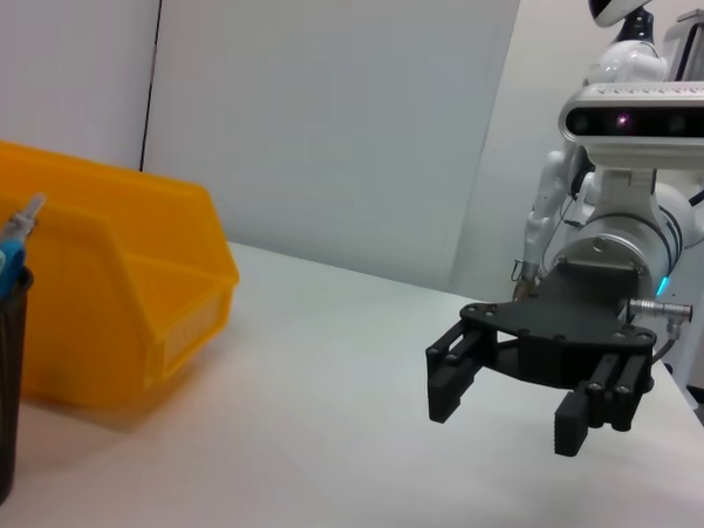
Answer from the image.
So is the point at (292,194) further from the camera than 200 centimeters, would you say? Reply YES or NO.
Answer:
NO
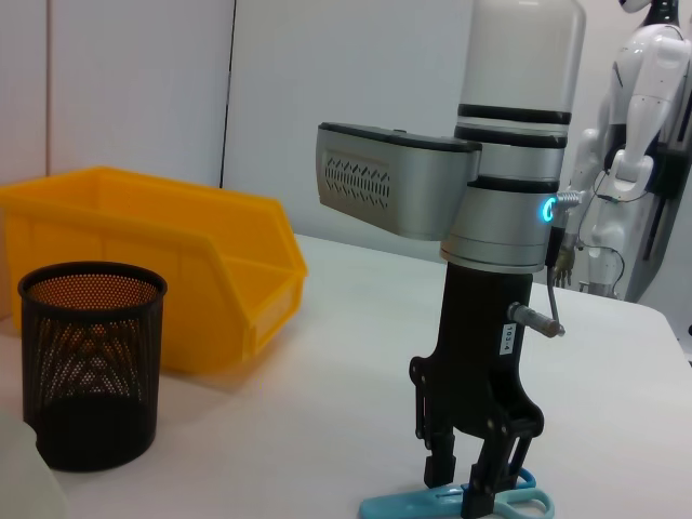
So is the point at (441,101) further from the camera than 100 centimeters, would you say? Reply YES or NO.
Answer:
NO
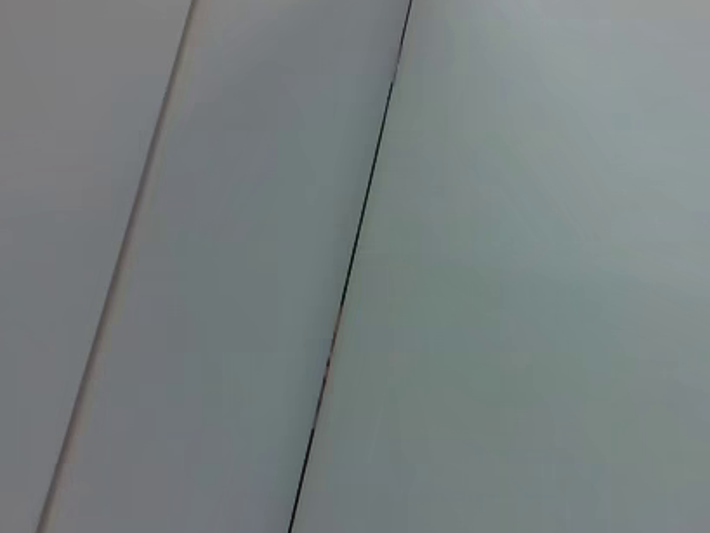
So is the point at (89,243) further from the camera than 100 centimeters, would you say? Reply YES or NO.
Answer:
NO
